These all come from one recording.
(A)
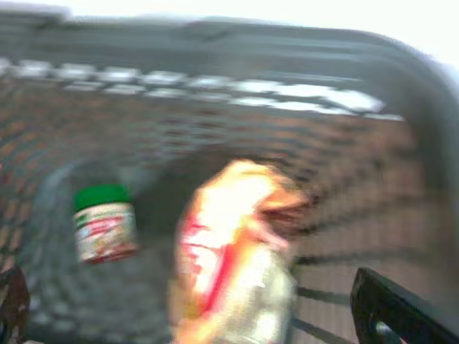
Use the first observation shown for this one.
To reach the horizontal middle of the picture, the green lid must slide right.
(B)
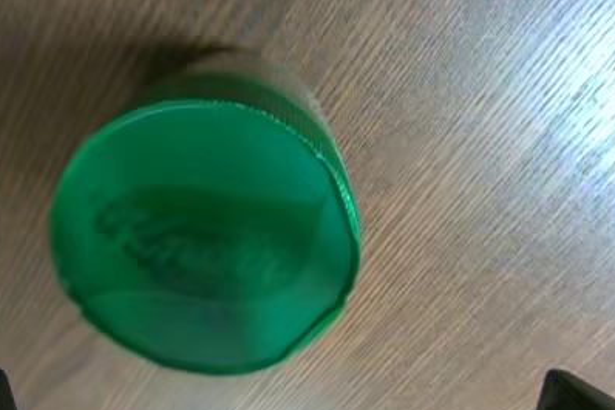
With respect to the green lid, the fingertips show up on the right side of the frame.
